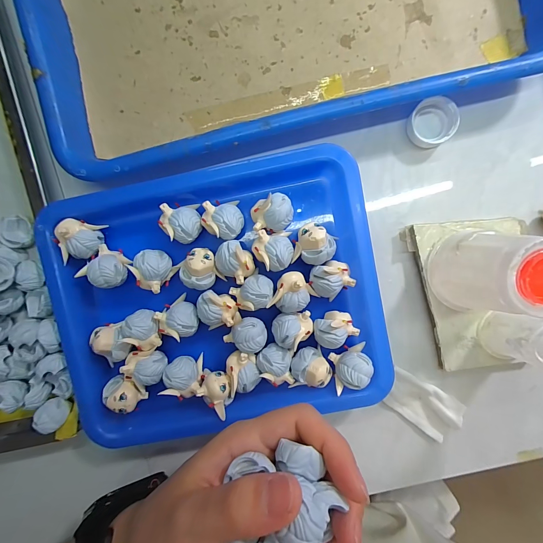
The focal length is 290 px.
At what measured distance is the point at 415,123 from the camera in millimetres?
203

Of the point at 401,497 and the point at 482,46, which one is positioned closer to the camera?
the point at 482,46

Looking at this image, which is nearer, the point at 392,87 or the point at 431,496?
the point at 392,87

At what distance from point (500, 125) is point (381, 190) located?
9.2 centimetres

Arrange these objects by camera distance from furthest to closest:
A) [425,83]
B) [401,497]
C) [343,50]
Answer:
1. [401,497]
2. [343,50]
3. [425,83]

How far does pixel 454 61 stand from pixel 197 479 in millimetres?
296

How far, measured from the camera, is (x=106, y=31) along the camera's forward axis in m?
0.204

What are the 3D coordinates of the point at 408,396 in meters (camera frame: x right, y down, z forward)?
(0.101, 0.092, 0.212)

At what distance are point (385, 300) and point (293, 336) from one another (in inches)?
3.02

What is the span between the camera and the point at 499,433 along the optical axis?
21.8cm

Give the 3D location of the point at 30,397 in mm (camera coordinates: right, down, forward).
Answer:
(-170, 89, 203)

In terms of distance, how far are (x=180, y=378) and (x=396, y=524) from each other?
224mm

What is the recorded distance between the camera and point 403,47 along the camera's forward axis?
0.198 meters

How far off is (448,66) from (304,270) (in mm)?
171

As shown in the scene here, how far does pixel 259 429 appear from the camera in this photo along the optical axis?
5.59 inches

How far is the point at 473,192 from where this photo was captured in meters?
0.206

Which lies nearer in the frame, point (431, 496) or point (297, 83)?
point (297, 83)

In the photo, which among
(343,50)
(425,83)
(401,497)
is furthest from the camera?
(401,497)

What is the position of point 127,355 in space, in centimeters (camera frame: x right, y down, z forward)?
(-10.2, 6.0, 20.4)

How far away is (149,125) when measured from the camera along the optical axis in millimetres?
209

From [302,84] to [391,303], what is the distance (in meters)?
0.170

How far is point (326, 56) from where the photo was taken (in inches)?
7.91

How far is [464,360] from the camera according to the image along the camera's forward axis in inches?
8.08
